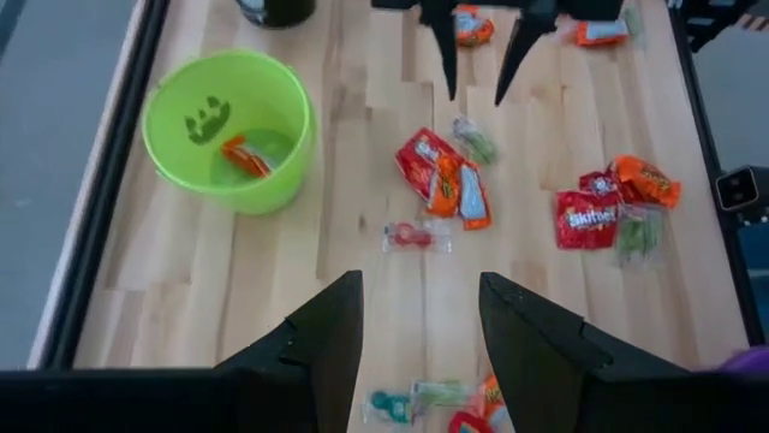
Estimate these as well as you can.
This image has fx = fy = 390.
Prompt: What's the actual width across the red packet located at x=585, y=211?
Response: Roughly 2.9 inches.

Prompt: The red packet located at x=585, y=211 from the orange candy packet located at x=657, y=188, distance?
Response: It's about 3.9 inches.

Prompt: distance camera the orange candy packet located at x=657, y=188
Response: 18.5 inches.

